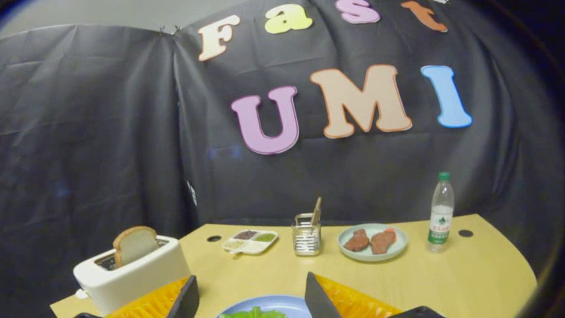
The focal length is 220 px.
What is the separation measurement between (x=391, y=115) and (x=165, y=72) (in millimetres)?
1190

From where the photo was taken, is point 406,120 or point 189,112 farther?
point 189,112

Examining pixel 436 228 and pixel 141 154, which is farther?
pixel 141 154

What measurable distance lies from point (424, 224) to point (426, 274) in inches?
12.88

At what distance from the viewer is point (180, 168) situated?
103.3cm

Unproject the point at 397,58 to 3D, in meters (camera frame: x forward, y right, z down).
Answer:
(0.744, 0.506, -0.522)

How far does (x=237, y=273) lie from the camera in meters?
0.48

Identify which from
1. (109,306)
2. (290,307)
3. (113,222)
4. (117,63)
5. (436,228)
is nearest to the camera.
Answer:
(109,306)

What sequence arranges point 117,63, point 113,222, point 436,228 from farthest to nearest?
point 117,63, point 113,222, point 436,228

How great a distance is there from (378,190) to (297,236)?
1.425 ft

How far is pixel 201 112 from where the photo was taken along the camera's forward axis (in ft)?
3.60

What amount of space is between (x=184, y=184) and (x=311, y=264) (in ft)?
2.69

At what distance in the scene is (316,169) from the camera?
2.965ft

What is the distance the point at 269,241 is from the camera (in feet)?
2.12

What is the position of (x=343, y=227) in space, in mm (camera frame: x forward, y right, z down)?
(733, 227, 274)

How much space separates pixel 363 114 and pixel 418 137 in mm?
250

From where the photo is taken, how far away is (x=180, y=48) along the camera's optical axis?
1112 millimetres

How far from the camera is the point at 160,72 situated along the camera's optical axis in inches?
40.28

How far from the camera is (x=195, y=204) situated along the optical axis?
1.04m

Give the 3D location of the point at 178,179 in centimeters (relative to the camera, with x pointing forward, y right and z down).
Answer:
(100.3, -52.0, 10.6)

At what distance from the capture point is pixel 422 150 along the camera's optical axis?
0.74 metres

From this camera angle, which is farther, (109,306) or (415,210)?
(415,210)

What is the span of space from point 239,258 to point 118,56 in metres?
1.24
